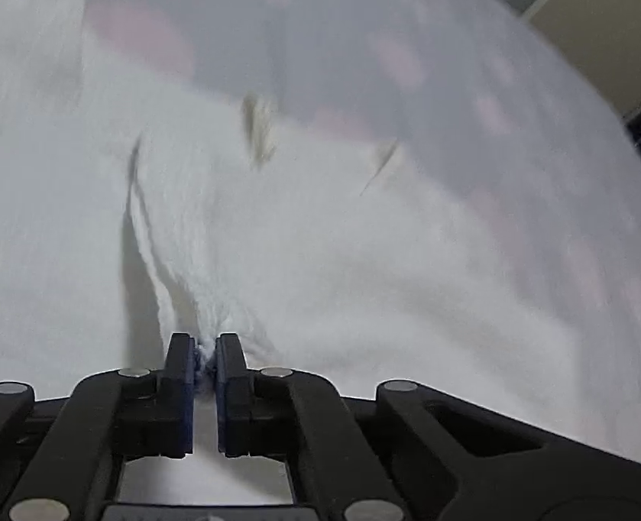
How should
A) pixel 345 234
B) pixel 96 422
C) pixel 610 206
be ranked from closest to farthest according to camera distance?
pixel 96 422, pixel 345 234, pixel 610 206

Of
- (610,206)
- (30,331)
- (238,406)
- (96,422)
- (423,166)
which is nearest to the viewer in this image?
(96,422)

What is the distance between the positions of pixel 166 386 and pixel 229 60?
265mm

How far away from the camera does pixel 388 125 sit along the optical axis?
0.416 metres

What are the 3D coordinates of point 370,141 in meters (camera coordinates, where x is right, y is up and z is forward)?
(0.036, 0.080, 0.388)

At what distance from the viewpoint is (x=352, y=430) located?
0.301 ft

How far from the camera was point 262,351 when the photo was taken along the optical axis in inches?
8.79

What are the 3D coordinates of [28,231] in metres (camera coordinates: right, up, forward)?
(-0.109, 0.010, 0.195)

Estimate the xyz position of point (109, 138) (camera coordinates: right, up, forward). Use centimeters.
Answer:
(-9.4, 5.5, 24.2)

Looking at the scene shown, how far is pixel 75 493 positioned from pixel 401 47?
1.721 ft

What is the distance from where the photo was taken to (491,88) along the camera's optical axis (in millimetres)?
632

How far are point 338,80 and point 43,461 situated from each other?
0.373 m

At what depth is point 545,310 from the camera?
0.426 meters

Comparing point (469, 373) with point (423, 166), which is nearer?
point (469, 373)

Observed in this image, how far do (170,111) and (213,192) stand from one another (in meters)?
0.055

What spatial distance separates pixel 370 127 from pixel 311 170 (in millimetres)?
111

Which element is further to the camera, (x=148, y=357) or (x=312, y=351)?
(x=312, y=351)

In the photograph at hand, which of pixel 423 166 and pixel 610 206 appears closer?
pixel 423 166

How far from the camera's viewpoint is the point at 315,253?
272mm

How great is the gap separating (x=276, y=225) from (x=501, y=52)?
0.637m

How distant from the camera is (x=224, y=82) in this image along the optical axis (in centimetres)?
31.8

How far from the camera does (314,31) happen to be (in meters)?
0.426

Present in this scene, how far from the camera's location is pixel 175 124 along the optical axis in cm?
26.8
